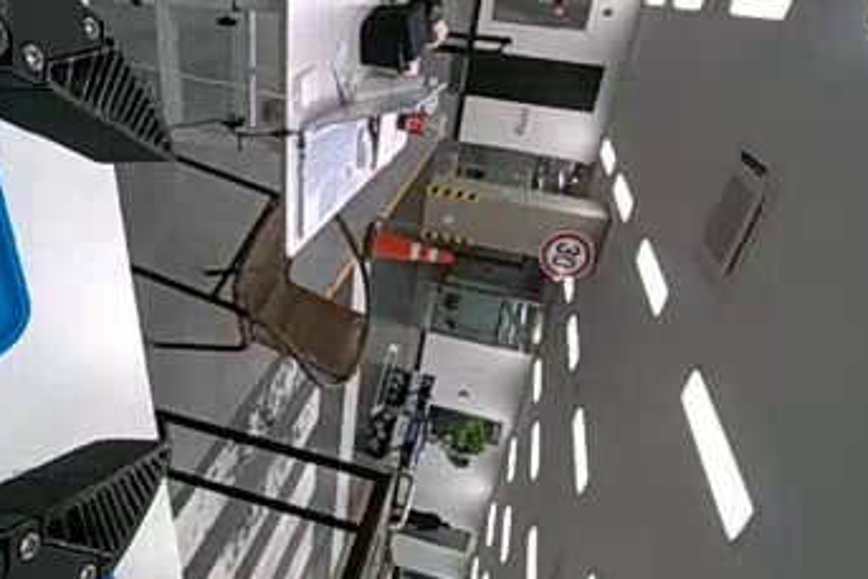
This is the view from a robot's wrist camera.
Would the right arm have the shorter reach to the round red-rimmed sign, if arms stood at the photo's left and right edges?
yes
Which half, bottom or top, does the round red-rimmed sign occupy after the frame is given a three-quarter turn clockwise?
top
